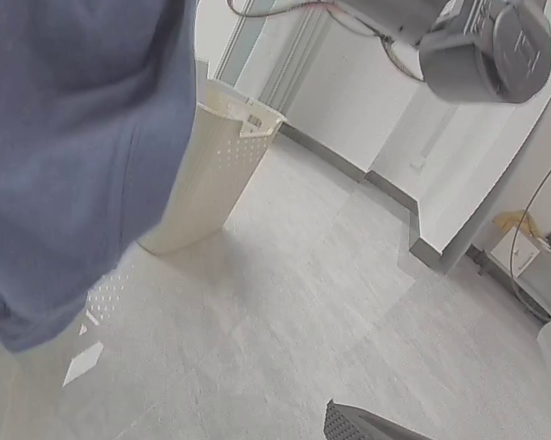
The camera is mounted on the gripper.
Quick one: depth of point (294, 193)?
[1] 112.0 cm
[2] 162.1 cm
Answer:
2
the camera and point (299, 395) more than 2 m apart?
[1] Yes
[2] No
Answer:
2
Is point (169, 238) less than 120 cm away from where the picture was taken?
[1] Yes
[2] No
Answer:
1
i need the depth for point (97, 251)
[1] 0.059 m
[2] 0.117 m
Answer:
2
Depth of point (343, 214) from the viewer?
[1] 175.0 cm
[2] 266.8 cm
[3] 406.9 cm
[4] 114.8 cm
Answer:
1
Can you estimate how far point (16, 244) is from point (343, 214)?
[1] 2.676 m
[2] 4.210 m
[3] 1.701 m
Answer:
3
